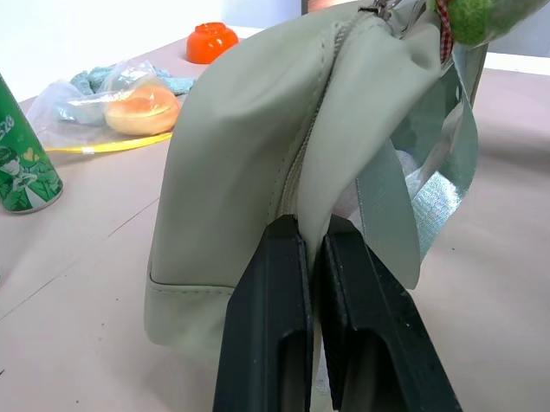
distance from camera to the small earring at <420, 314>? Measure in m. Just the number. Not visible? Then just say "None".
None

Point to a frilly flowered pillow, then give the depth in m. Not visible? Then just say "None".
None

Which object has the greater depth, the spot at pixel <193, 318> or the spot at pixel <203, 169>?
spot at pixel <193, 318>

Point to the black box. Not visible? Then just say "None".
None

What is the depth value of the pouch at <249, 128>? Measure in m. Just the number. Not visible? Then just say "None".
0.092

